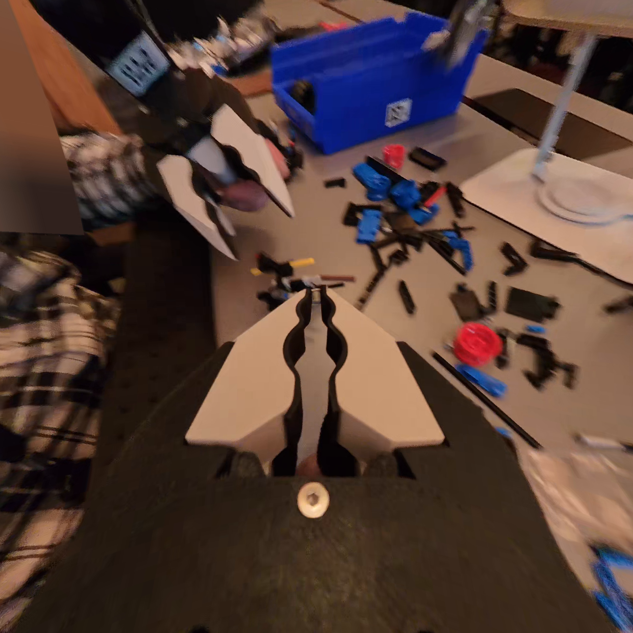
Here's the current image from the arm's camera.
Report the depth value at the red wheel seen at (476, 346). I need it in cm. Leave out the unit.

22.4

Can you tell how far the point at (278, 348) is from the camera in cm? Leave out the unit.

9.1

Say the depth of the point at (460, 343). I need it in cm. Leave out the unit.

22.0

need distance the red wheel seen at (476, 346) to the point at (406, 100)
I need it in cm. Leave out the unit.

42.3

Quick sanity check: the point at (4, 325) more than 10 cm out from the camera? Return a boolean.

true

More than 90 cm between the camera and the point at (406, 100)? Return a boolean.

false

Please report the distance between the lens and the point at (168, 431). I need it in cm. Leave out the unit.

6.5

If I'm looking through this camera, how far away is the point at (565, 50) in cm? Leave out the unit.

188.0

